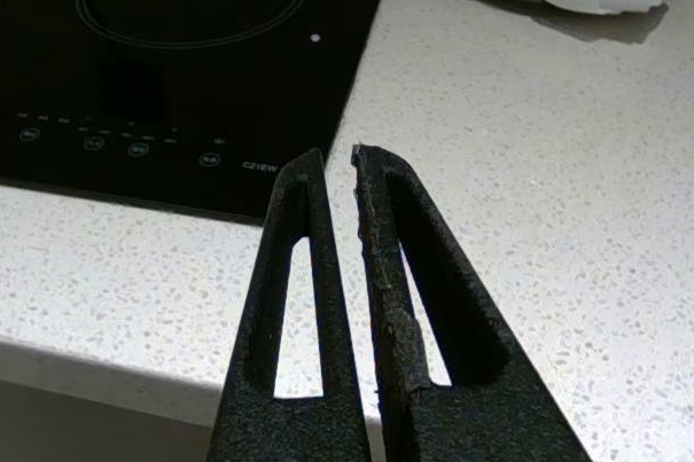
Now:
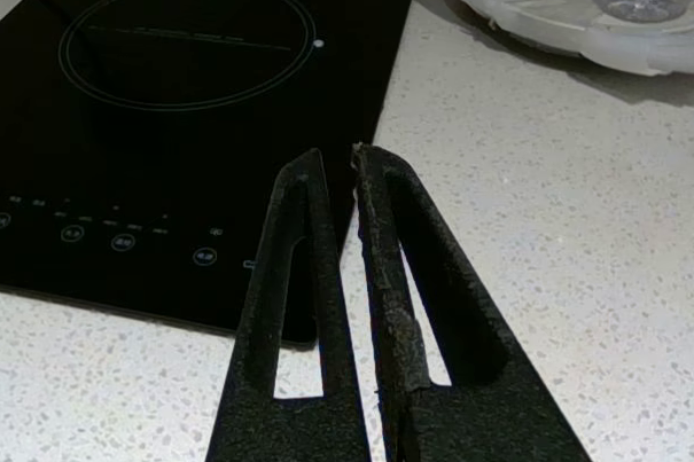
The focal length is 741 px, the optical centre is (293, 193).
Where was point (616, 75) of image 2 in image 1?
[573, 16]
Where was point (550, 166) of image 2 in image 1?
[511, 91]
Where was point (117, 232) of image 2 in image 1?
[133, 142]
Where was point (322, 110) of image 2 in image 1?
[312, 47]
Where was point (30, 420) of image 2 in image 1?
[62, 283]
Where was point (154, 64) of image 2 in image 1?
[162, 12]
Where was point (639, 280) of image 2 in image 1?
[584, 177]
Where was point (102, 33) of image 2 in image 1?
out of view
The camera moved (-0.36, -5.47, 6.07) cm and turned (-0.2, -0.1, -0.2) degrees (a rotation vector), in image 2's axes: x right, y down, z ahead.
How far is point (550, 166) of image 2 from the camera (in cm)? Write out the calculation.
In image 1: (511, 91)
Lens distortion: small
With the camera's turn undone = (511, 91) rotated by (0.2, 0.1, 0.2) degrees = (513, 89)
Disparity in y = 89 - 166 = -77 px
Pixels from centre = 89 - 193 = -104 px
Depth = (focal length × move down - pixels from centre × move ahead) / disparity = (741 × (-5.47) - (-104) × 6.07) / (-77) = (-4053.27 - (-631.28)) / (-77) = -3421.99 / (-77) = 44.4 cm
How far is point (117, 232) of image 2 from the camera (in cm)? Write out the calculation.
In image 1: (133, 142)
Lens distortion: small
With the camera's turn undone = (133, 142) rotated by (0.2, 0.1, 0.2) degrees = (134, 139)
Disparity in y = 139 - 232 = -93 px
Pixels from centre = 139 - 193 = -54 px
Depth = (focal length × move down - pixels from centre × move ahead) / disparity = (741 × (-5.47) - (-54) × 6.07) / (-93) = (-4053.27 - (-327.78)) / (-93) = -3725.49 / (-93) = 40.1 cm
